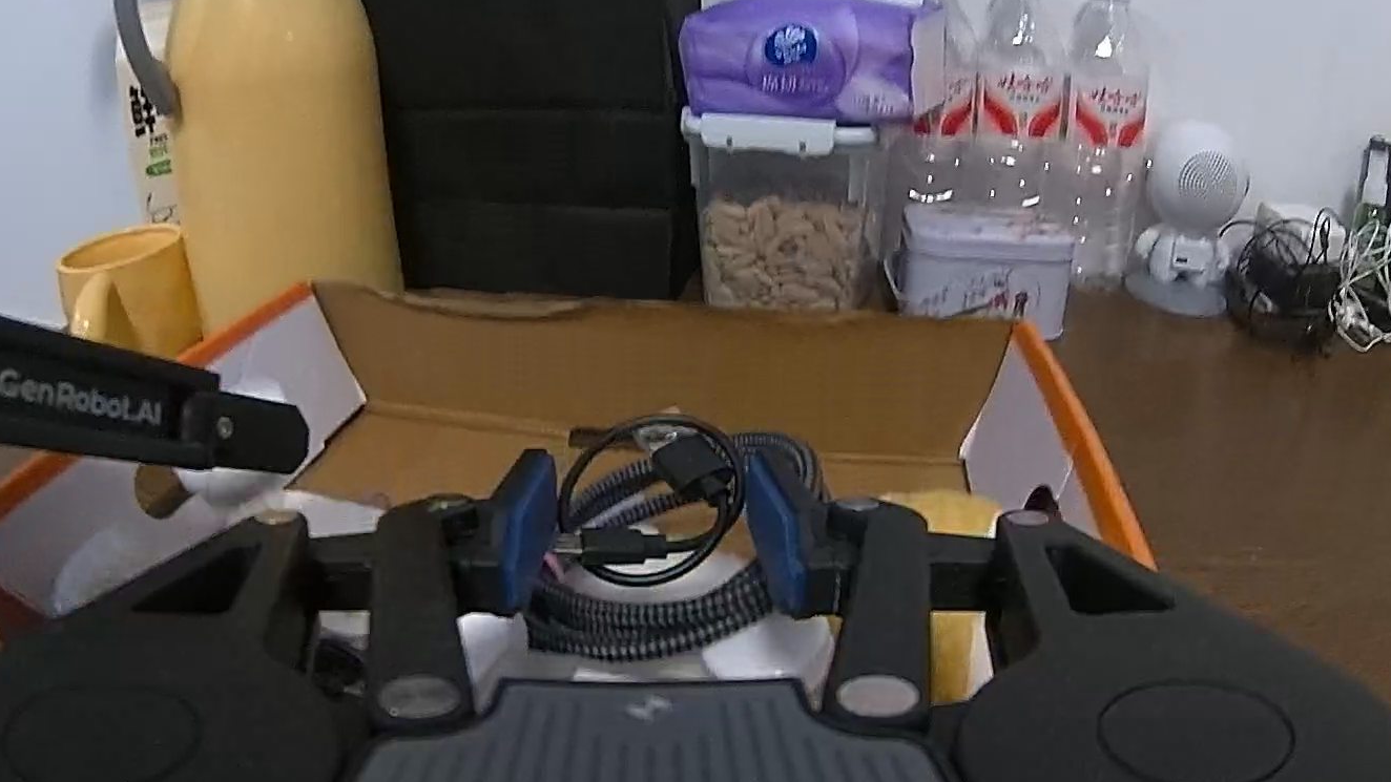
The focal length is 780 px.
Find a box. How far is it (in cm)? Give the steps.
Location: (786, 191)
Edge pixels: (698, 207), (880, 213)
Size in the image = √((880 − 698)² + (213 − 207)²) = 182 px
Actual size ≈ 11.0 cm
Distance = focal length × actual size ÷ size in the image = 780 × 11.0 ÷ 182 = 47.1 cm
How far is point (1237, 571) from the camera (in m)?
0.228
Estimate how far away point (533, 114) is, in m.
0.490
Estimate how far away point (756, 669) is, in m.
0.150
